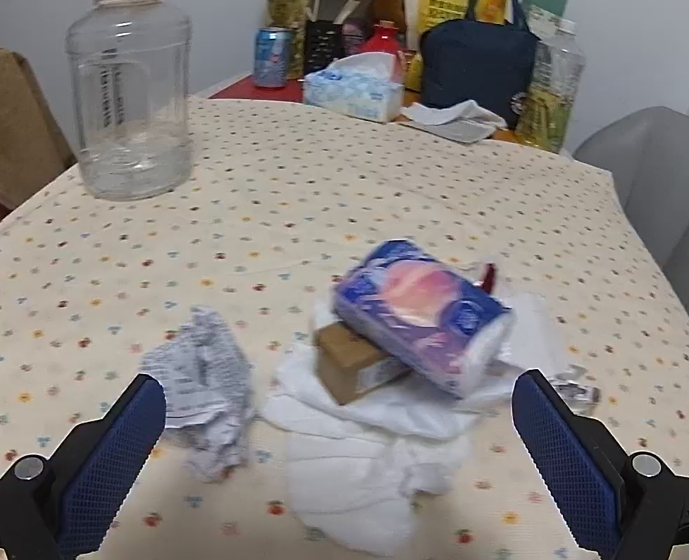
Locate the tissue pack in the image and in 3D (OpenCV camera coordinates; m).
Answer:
(418, 315), at (0.032, 0.015, 0.185)

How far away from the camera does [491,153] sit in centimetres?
59.1

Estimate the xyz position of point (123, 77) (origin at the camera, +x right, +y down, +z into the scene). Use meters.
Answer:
(-0.189, -0.171, 0.306)

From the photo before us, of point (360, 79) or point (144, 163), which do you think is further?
point (360, 79)

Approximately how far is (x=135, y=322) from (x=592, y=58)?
1.174 m

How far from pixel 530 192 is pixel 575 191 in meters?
0.093

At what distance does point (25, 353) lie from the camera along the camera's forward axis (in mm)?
214

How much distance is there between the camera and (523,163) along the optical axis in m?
0.581

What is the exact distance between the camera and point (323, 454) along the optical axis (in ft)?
0.663

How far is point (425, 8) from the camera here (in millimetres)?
768

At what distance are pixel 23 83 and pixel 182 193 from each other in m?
0.347

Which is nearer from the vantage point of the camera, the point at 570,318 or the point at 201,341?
the point at 201,341

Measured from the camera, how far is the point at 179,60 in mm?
335

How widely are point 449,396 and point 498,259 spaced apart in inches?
8.25

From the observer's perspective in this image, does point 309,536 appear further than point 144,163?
No

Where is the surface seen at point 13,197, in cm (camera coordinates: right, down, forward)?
(-42.7, -10.0, 43.3)

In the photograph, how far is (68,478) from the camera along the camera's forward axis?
63 mm

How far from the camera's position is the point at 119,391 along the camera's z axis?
0.211 metres
